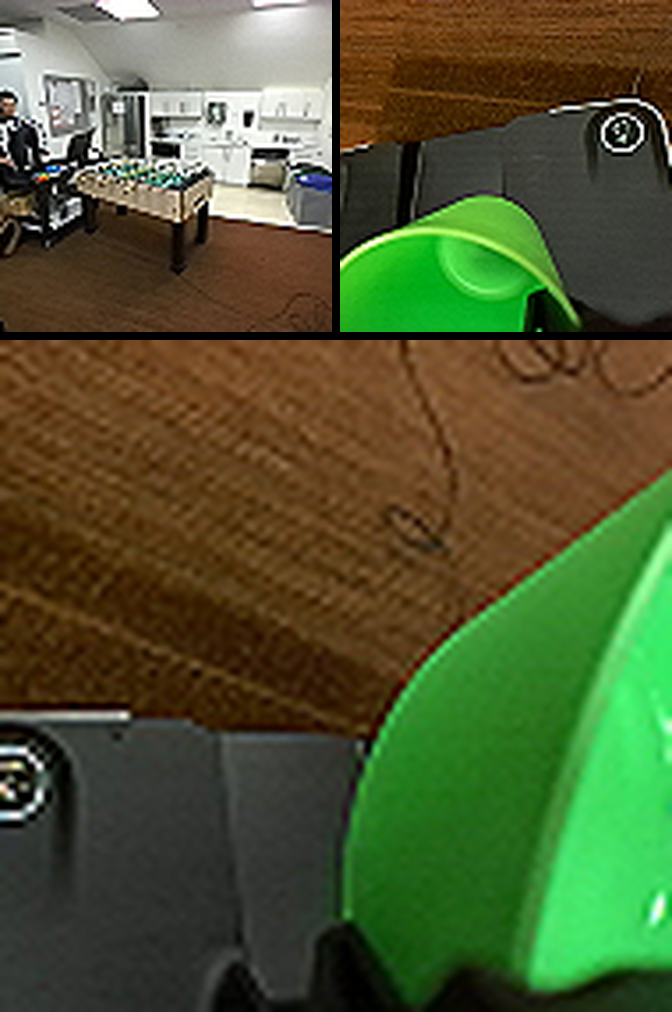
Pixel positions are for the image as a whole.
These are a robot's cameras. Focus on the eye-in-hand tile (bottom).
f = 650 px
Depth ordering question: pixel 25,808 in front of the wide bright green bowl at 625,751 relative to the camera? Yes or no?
No.
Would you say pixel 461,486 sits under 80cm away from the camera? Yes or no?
No.
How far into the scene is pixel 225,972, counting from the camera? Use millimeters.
470mm.
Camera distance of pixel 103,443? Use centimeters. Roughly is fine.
89cm.
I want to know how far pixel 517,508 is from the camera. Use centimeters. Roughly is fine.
131cm.
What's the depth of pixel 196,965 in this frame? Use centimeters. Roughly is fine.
46cm.
